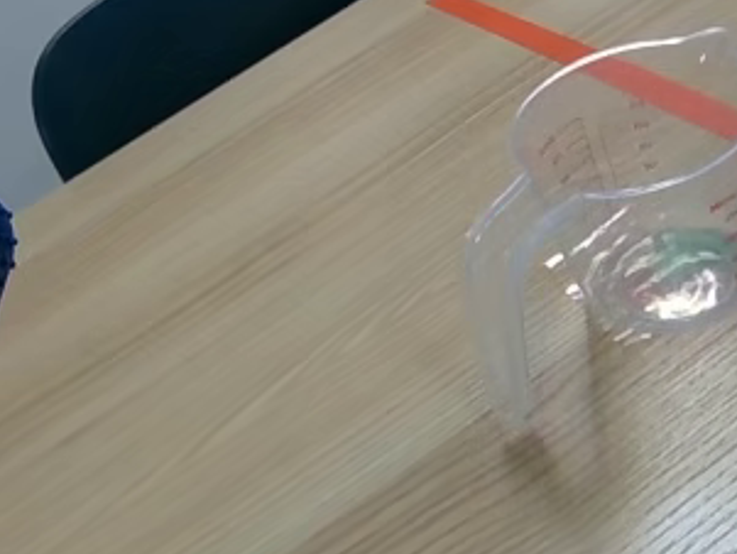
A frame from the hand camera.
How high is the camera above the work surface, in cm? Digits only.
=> 29.1
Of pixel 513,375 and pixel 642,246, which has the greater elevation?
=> pixel 642,246
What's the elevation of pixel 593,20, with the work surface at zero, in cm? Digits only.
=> 0.0
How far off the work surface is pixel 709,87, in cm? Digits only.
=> 6.9
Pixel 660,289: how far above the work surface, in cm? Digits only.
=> 2.8
